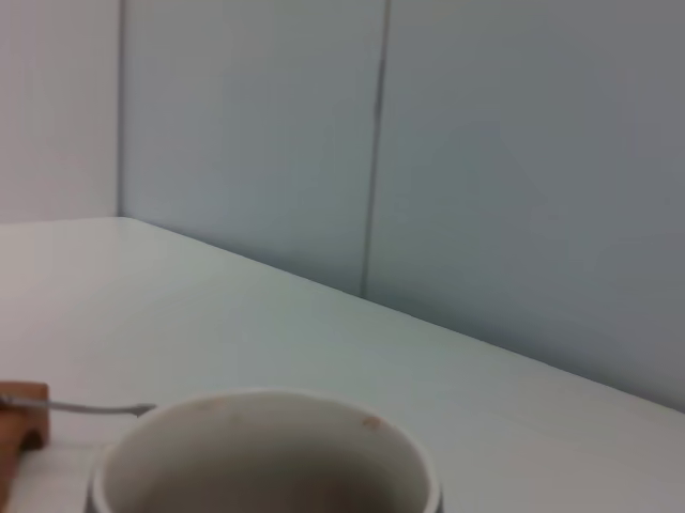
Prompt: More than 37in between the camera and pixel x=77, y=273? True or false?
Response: False.

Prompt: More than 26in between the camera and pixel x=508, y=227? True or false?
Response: False.

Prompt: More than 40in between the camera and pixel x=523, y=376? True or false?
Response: False.

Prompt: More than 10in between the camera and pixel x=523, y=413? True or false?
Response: True.

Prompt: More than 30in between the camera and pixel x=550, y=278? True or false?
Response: False.

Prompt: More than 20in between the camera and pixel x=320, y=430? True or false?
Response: False.

